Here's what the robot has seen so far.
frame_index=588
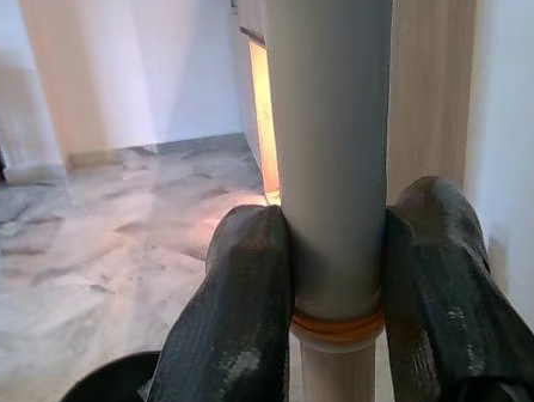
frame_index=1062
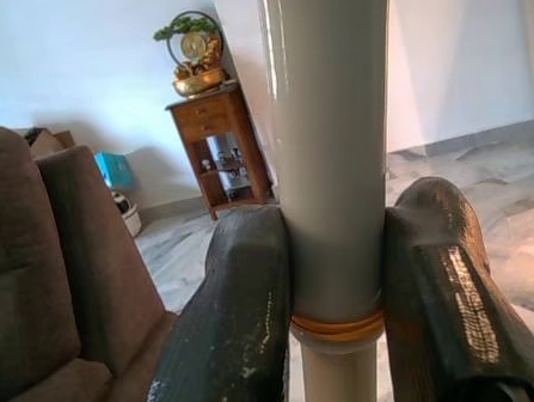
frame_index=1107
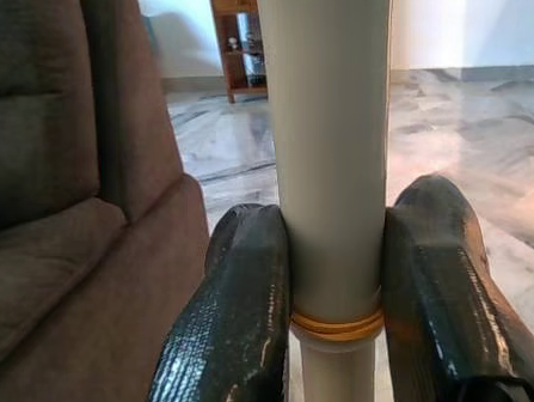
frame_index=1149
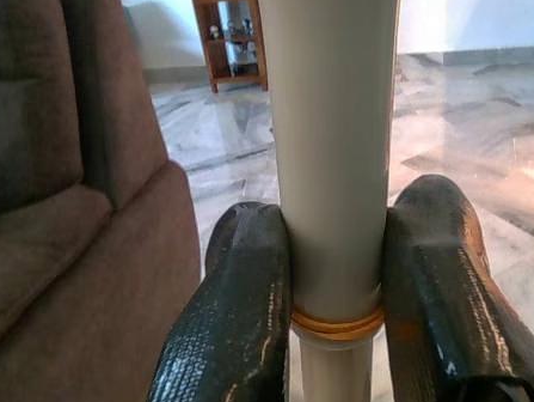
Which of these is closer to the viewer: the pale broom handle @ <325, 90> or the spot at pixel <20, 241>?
pale broom handle @ <325, 90>

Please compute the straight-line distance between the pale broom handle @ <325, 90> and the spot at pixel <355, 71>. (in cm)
0.5

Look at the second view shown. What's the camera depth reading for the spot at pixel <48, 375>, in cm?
84.3

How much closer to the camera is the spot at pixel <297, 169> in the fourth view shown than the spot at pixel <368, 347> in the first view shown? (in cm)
2.6

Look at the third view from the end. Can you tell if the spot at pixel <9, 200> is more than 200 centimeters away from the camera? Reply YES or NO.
NO

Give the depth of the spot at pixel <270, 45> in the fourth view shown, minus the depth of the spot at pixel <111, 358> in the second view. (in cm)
-84.4

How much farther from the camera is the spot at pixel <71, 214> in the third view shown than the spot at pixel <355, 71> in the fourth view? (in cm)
76.6

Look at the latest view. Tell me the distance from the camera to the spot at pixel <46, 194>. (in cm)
83.3

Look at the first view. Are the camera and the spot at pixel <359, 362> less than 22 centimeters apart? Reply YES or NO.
YES

